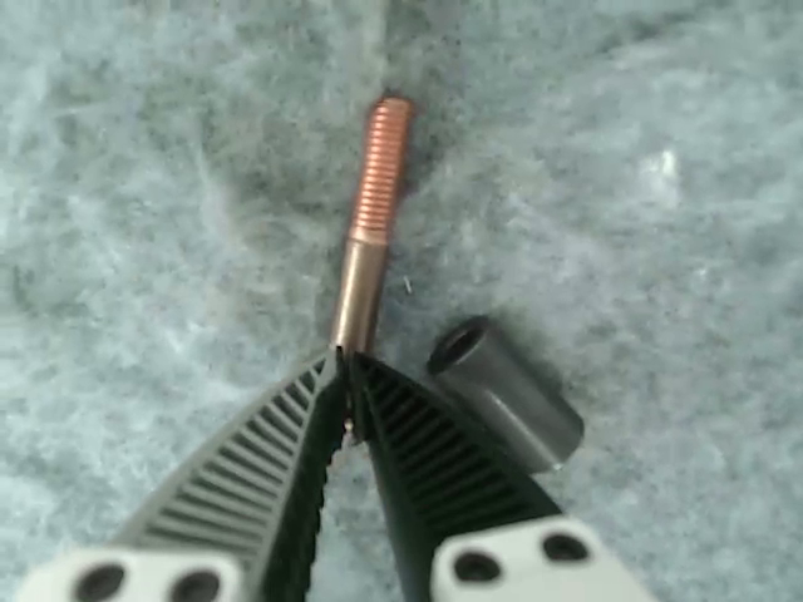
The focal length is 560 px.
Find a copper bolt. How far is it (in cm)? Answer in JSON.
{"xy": [389, 119], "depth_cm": 11.3}
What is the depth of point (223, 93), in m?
0.116
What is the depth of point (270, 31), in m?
0.113
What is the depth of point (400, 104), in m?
0.113
